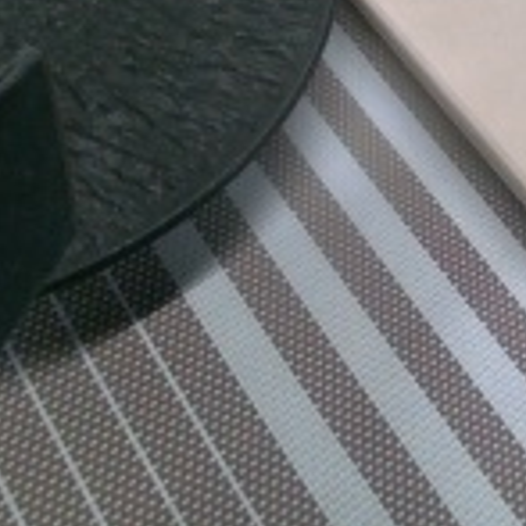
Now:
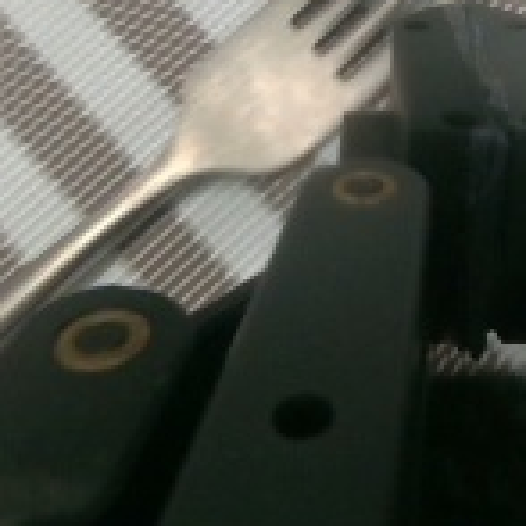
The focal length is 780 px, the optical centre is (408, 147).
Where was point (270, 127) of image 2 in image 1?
out of view
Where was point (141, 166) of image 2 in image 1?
out of view
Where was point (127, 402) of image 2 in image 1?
on the gripper
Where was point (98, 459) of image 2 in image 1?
on the gripper
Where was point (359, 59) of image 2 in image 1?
out of view
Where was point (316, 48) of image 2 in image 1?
out of view
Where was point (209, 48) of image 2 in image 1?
out of view
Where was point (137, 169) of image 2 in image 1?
out of view
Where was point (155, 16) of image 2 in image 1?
out of view
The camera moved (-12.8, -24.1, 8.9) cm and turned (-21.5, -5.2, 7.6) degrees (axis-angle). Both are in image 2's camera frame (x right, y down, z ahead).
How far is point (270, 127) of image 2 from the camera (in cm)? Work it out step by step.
In image 1: out of view, so can't triangulate
Depth: about 12.7 cm
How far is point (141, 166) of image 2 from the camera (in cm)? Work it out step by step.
In image 1: out of view, so can't triangulate
Depth: about 12.6 cm
